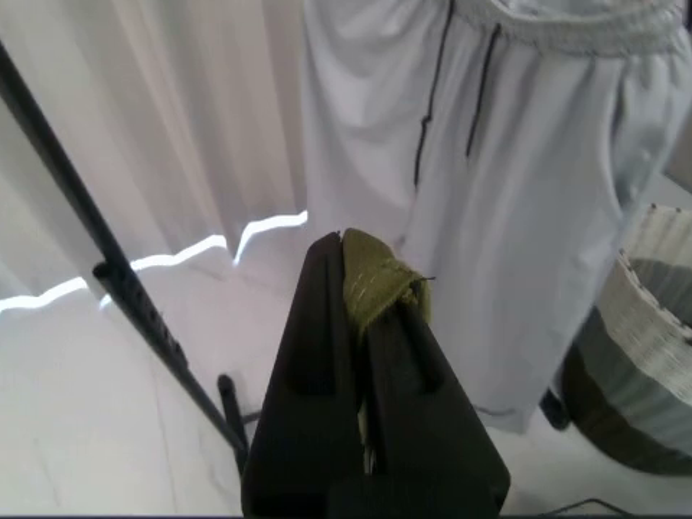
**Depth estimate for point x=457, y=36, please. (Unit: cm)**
42.4 cm

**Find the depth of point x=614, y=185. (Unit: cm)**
41.2 cm

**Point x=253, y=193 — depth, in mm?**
1399 mm

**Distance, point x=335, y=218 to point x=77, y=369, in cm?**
92.0 cm

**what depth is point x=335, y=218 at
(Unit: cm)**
73.2 cm

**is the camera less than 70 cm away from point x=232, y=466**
No

